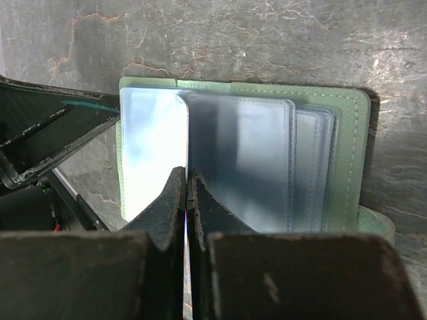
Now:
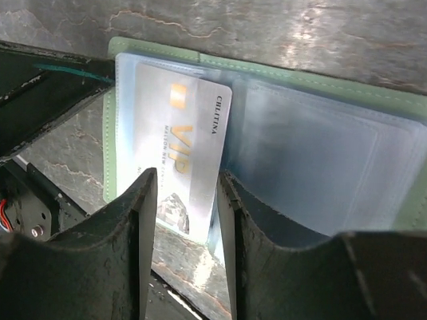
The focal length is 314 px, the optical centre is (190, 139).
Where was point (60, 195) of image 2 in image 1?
[97, 221]
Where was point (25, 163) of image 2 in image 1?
[75, 193]
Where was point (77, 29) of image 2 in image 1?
[104, 80]
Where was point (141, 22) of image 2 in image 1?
[142, 71]
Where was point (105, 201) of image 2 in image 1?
[125, 223]
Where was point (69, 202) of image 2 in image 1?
[103, 227]
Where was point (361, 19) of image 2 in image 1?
[280, 51]
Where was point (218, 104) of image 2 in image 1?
moved
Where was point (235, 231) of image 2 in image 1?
on the gripper
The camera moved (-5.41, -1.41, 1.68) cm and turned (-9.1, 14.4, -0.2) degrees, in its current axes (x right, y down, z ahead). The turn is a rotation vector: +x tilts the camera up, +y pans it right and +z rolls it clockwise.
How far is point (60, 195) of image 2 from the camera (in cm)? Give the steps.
Match in image 1: (97, 221)
Lens distortion: small
Without the rotation = (97, 221) rotated by (9.1, -14.4, 0.2) degrees = (6, 175)
Disparity in x = 6 - 60 = -54 px
Pixels from centre = 6 - 190 = -184 px
Depth = (focal length * move right - pixels from centre * move ahead) / disparity = (314 * (-5.41) - (-184) * 1.68) / (-54) = (-1698.74 - (-309.12)) / (-54) = -1389.62 / (-54) = 25.7 cm
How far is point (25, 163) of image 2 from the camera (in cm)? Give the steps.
Match in image 1: (75, 193)
Lens distortion: small
Without the rotation = (75, 193) rotated by (9.1, -14.4, 0.2) degrees = (-23, 146)
Disparity in x = -23 - 25 = -48 px
Pixels from centre = -23 - 190 = -213 px
Depth = (focal length * move right - pixels from centre * move ahead) / disparity = (314 * (-5.41) - (-213) * 1.68) / (-48) = (-1698.74 - (-357.84)) / (-48) = -1340.9 / (-48) = 27.9 cm
